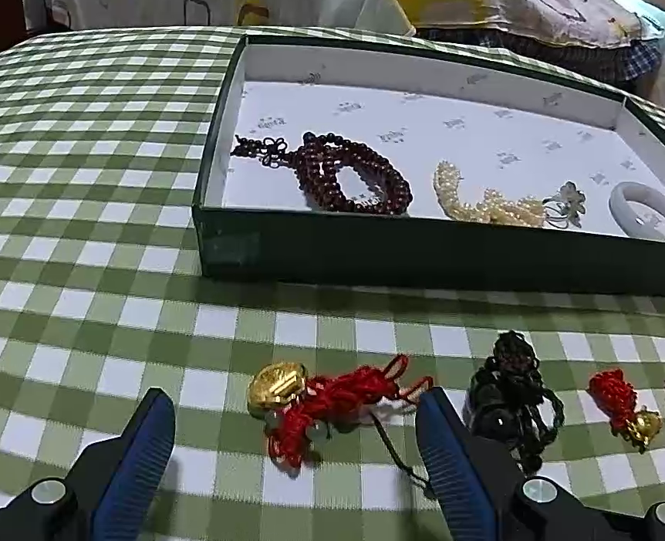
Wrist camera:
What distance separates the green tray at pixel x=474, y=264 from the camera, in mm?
Maybe 180 mm.
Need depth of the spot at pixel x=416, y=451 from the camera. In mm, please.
Roughly 138 mm from the viewpoint.
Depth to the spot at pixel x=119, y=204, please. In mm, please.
Somewhere near 206 mm.
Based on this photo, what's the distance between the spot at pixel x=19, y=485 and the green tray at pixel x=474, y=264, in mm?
approx 177 mm
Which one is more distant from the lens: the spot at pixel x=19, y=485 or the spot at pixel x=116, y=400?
The spot at pixel x=116, y=400 lies farther out.
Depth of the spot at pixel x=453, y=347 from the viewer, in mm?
The spot at pixel x=453, y=347 sits about 169 mm away.
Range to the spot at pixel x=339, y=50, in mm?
Approximately 312 mm.
